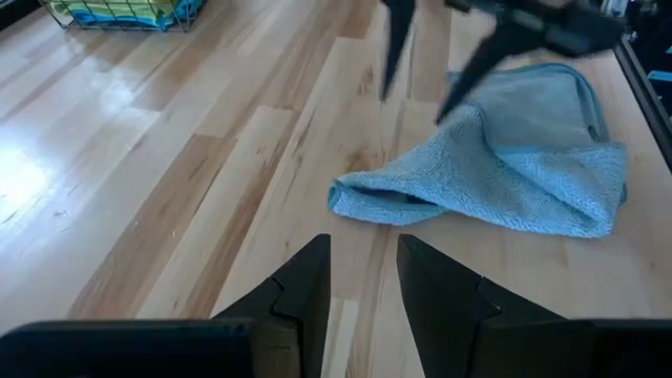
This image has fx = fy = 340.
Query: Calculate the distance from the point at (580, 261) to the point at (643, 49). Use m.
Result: 0.498 meters
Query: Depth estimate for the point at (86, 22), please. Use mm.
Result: 429 millimeters
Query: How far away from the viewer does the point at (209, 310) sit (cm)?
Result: 20.9 centimeters
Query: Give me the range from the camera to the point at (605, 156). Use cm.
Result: 24.1 centimeters
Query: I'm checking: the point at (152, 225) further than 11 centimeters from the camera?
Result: yes
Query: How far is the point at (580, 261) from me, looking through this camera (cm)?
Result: 22.8 centimeters
